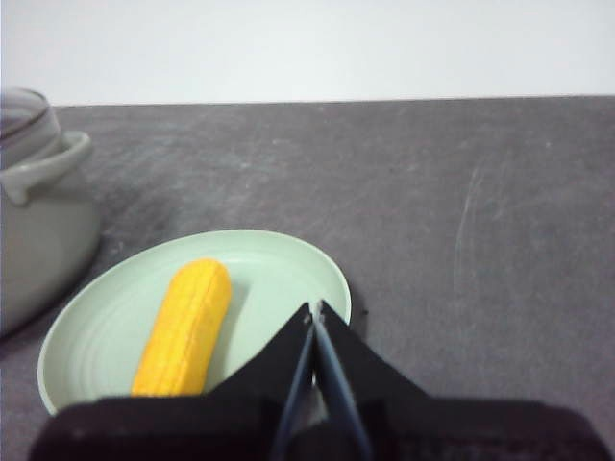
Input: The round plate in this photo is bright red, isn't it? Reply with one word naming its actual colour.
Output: Green
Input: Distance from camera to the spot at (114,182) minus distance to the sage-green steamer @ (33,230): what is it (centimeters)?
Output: ~24.7 centimetres.
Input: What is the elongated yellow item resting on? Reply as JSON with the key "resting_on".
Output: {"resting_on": "plate"}
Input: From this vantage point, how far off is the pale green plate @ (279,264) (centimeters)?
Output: ~35.5 centimetres.
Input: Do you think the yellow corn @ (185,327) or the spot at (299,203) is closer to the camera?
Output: The yellow corn @ (185,327).
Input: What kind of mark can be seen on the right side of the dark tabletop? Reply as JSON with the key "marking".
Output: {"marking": "a faint pale streak"}
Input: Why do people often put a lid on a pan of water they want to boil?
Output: A lid traps heat, so the water boils faster.
